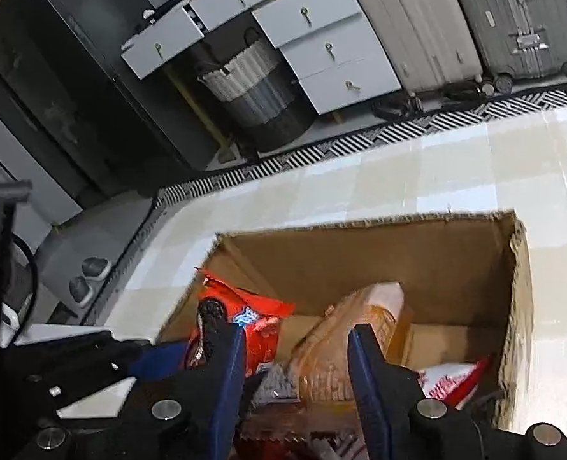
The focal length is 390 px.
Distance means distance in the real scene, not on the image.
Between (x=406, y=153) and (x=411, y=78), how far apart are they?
1085 mm

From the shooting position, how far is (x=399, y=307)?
0.210 meters

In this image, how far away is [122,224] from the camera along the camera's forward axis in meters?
2.364

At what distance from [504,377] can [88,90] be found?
7.389 ft

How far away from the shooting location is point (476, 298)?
19.4 cm

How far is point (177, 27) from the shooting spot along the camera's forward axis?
1.411m

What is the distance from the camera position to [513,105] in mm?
1094

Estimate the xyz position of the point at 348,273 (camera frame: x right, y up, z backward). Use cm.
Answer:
(3.8, -2.6, -23.0)

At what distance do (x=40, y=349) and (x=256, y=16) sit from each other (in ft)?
4.710

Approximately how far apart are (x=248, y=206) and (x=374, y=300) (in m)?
0.323

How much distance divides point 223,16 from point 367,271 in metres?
1.436

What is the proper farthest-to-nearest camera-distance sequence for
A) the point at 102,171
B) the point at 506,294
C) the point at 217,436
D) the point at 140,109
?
1. the point at 102,171
2. the point at 140,109
3. the point at 506,294
4. the point at 217,436

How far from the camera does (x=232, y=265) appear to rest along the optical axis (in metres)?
0.269

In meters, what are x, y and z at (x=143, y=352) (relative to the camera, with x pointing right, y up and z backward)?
(-0.070, -0.060, -0.180)

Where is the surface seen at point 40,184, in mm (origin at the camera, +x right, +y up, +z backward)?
(-2082, 406, -2878)

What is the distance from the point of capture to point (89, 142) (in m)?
2.295

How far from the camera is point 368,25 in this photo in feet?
3.980

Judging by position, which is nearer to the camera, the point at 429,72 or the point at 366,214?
the point at 366,214

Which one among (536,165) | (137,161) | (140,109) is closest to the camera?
(536,165)

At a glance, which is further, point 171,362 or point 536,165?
point 536,165

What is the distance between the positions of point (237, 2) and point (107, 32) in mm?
841

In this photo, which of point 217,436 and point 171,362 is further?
point 171,362

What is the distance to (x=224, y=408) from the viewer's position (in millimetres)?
83
